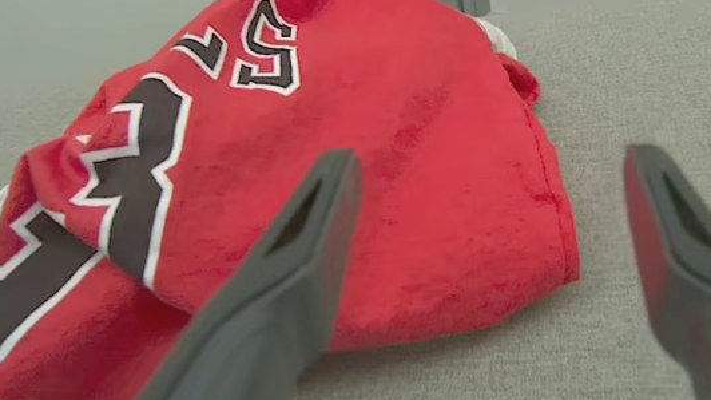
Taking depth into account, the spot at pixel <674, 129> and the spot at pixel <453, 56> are 10.6 centimetres apart.
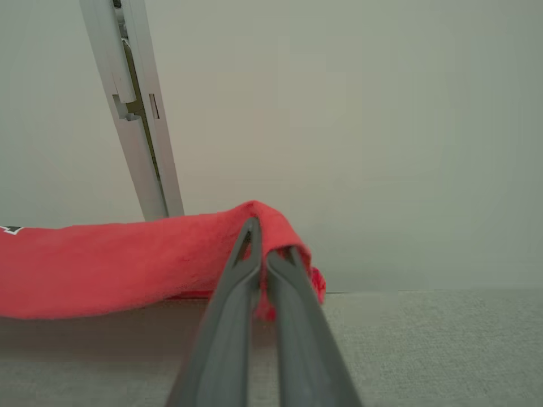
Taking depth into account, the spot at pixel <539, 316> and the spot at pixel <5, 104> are 71.5 centimetres apart.
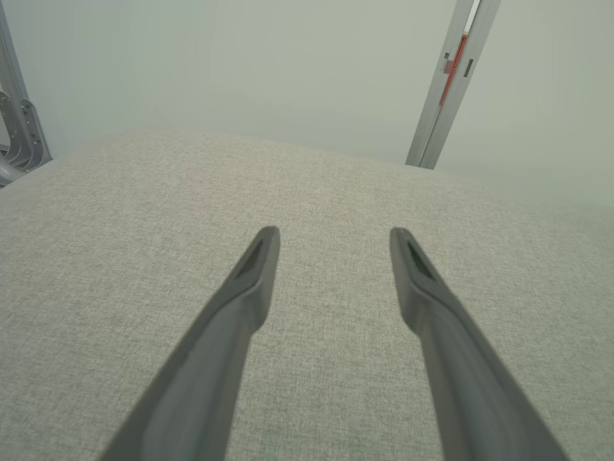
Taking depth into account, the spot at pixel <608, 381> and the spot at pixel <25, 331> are 37.8 centimetres apart.
